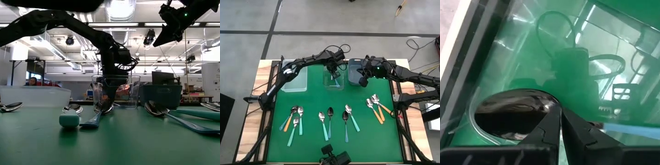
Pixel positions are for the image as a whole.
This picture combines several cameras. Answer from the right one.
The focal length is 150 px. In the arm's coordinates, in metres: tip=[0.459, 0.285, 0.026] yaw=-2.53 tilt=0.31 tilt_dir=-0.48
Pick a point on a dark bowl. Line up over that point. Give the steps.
Dark bowl: pixel (512, 111)
Spot straight below the gripper: (561, 110)
Gap right in the image ≈ -0.037 m
Gap up in the image ≈ 0.000 m
Image right, in the arm's axes = (cos(yaw), sin(yaw)) = (cos(-2.53), sin(-2.53)) = (-0.819, -0.574)
Image up, in the arm's axes = (-sin(yaw), cos(yaw)) = (0.574, -0.819)
Move = gap right × image right + gap up × image up = -0.037 × (-0.819, -0.574) + 0.000 × (0.574, -0.819) = (0.030, 0.021) m
Goal = tip + move = (0.459, 0.285) + (0.030, 0.021) = (0.489, 0.306) m
Distance to move = √(0.030² + 0.021²) = 0.037 m
Lined up before the move (within 0.02 m)? 0.037 ≥ 0.02, so no
